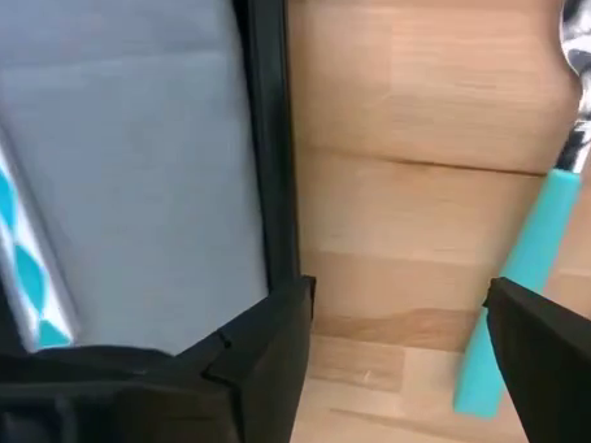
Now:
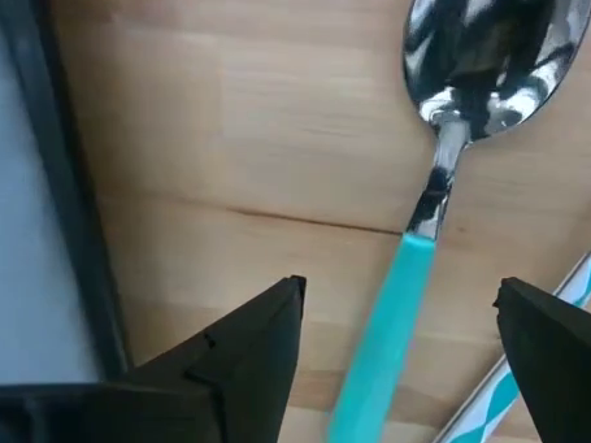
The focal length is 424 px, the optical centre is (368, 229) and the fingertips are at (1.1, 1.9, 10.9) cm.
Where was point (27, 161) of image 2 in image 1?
[238, 124]
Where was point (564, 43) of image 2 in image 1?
out of view
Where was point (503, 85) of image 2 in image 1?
out of view
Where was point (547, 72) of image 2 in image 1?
out of view
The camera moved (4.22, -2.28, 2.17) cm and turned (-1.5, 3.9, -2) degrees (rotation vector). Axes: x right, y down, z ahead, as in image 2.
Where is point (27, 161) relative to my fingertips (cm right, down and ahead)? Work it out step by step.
In image 1: (238, 124)
Lens distortion: small
With the camera's turn undone = (238, 124) rotated by (1.5, -3.9, 2) degrees = (209, 104)
Shift in x = 209 − 27 = 182 px
Pixels from centre = 209 − 368 = -159 px
Depth = (focal length × move right − pixels from centre × move ahead) ÷ shift = (424 × 4.22 − (-159) × 2.17) ÷ 182 = (1789.28 − (-345.03)) ÷ 182 = 2134.31 ÷ 182 = 11.7 cm
Right of the camera = (x − centre x) × depth ÷ focal length = (27 − 368) × 11.7 ÷ 424 = -9.4 cm
Down from the camera = (y − centre y) × depth ÷ focal length = (161 − 229) × 11.7 ÷ 424 = -1.9 cm
Offset = (right, down, depth) − fingertips = (-9.4, -1.9, 11.7) − (1.1, 1.9, 10.9) = (-10.5, -3.8, 0.8) cm
Is that point where the fingertips would close? no
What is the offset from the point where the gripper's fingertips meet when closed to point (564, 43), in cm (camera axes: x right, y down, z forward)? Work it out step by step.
In image 1: out of view, so can't triangulate
Estimated depth ≈ 9.4 cm
Right of the camera = (x − centre x) × depth ÷ focal length = (564 − 368) × 9.4 ÷ 424 = 4.3 cm
Down from the camera = (y − centre y) × depth ÷ focal length = (43 − 229) × 9.4 ÷ 424 = -4.1 cm
Offset = (right, down, depth) − fingertips = (4.3, -4.1, 9.4) − (1.1, 1.9, 10.9) = (3.2, -6.0, -1.5) cm
Is that point where the fingertips would close? no
